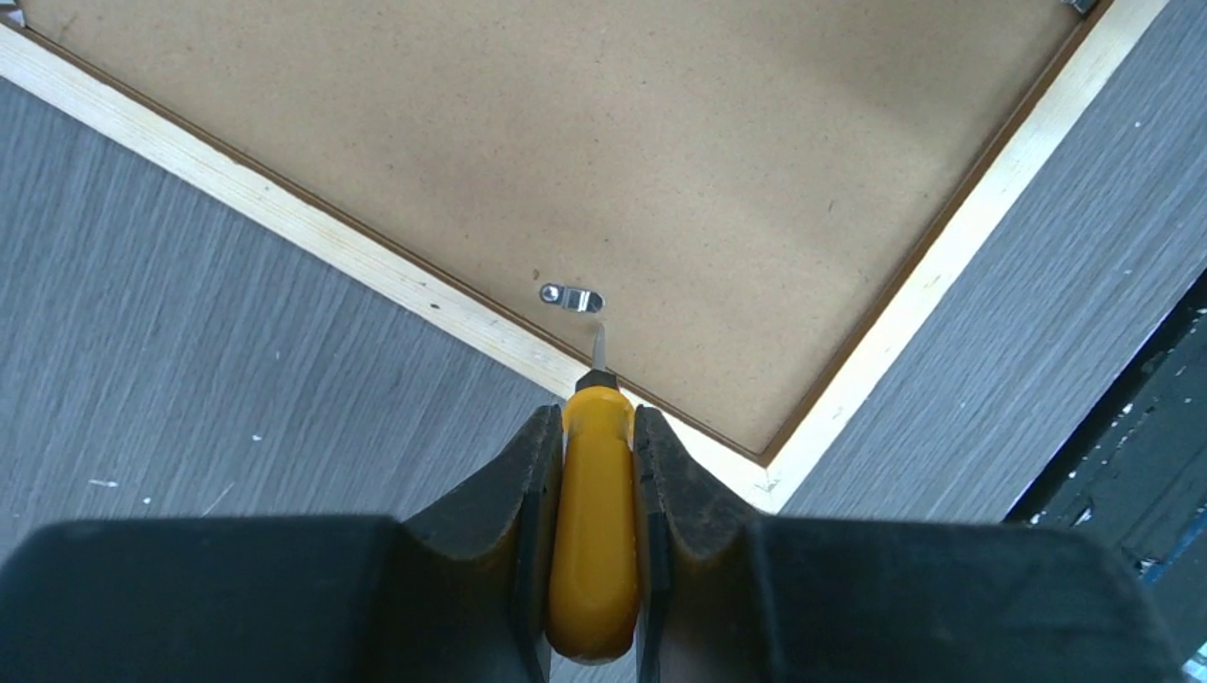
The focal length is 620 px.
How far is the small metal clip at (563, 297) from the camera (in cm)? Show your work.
Actual size ≈ 2.4 cm
Endpoints: (539, 293), (604, 304)
Size in pixels = √((604 - 539)² + (304 - 293)²) = 66 px
Depth = focal length × actual size / size in pixels = 620 × 2.4 / 66 = 22.5 cm
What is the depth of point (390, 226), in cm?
21.5
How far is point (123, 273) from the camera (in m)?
0.224
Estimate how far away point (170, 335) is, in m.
0.231
